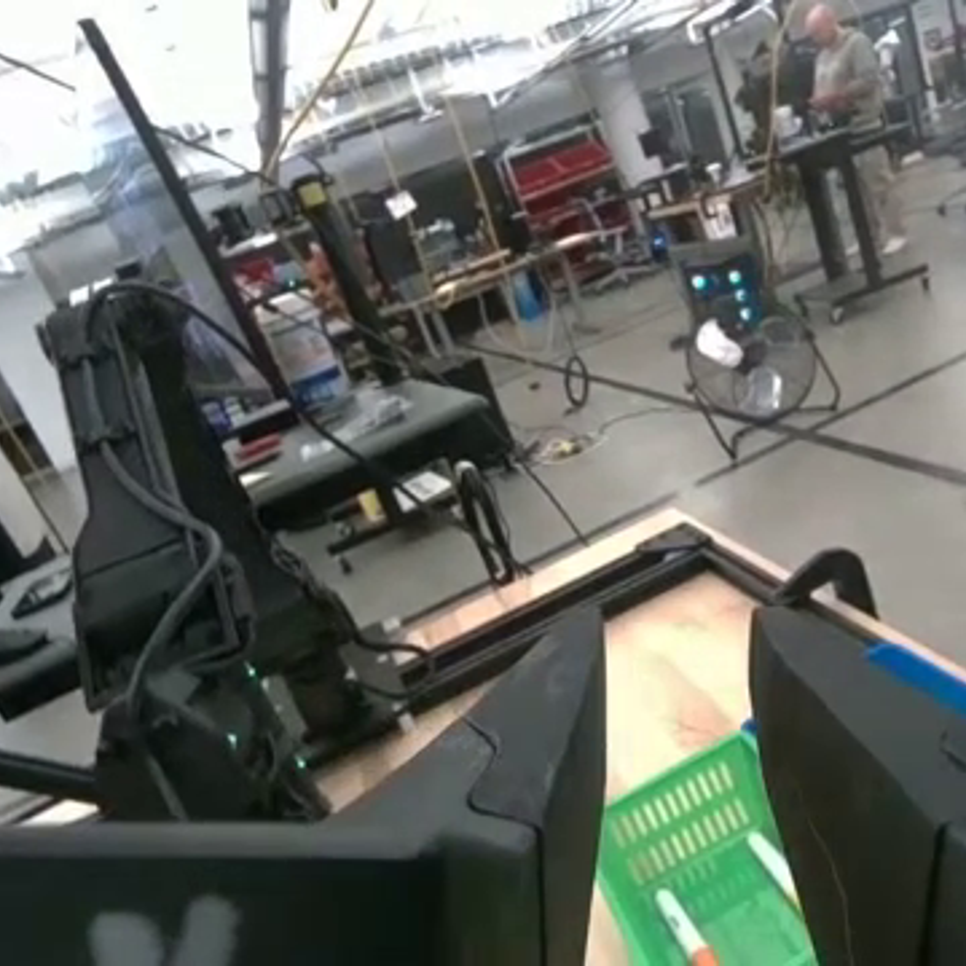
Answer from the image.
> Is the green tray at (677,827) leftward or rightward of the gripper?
right
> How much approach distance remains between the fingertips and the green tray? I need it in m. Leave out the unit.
0.299
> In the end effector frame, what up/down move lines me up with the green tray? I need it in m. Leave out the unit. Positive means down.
+0.300
